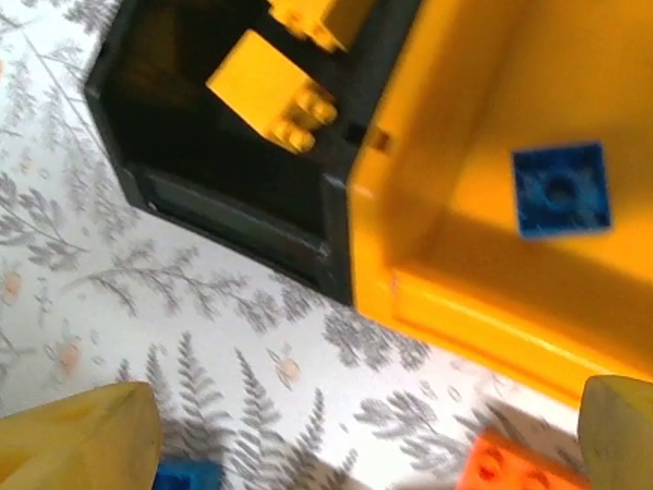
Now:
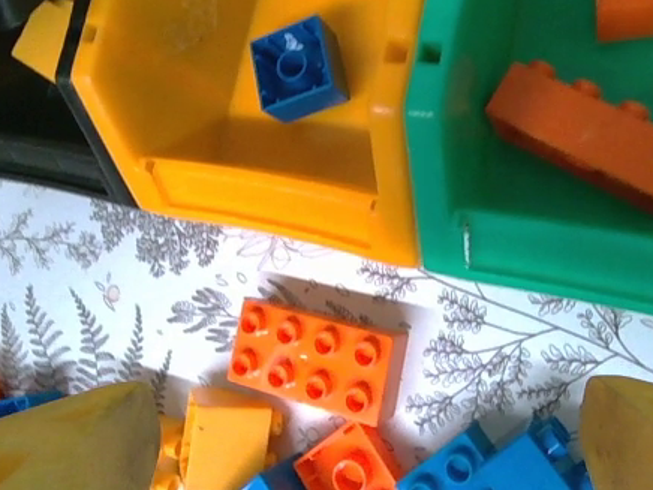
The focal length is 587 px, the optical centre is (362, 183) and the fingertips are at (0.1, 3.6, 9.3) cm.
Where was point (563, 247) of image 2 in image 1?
out of view
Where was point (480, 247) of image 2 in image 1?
out of view
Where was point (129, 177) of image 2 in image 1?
[363, 286]
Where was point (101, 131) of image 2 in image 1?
[357, 243]
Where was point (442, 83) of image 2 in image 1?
out of view
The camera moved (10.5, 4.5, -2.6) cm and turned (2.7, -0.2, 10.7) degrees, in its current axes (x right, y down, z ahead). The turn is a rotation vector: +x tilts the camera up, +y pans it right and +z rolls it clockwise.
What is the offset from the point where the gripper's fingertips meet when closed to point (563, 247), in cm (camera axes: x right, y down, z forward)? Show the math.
In image 1: out of view, so can't triangulate
Depth by eye ≈ 16.8 cm
Right of the camera = (x - centre x) · depth / focal length = (563 - 362) · 16.8 / 587 = 5.8 cm
Down from the camera = (y - centre y) · depth / focal length = (247 - 183) · 16.8 / 587 = 1.8 cm
From the fingertips = (right, down, depth) - fingertips = (5.8, 1.8, 16.8) - (0.1, 3.6, 9.3) = (5.7, -1.8, 7.5) cm
Between the fingers? no
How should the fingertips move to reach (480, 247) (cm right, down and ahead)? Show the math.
In image 1: out of view, so can't triangulate
Depth by eye ≈ 17.6 cm
Right of the camera = (x - centre x) · depth / focal length = (480 - 362) · 17.6 / 587 = 3.5 cm
Down from the camera = (y - centre y) · depth / focal length = (247 - 183) · 17.6 / 587 = 1.9 cm
From the fingertips = (right, down, depth) - fingertips = (3.5, 1.9, 17.6) - (0.1, 3.6, 9.3) = (3.4, -1.7, 8.3) cm
Between the fingers? no
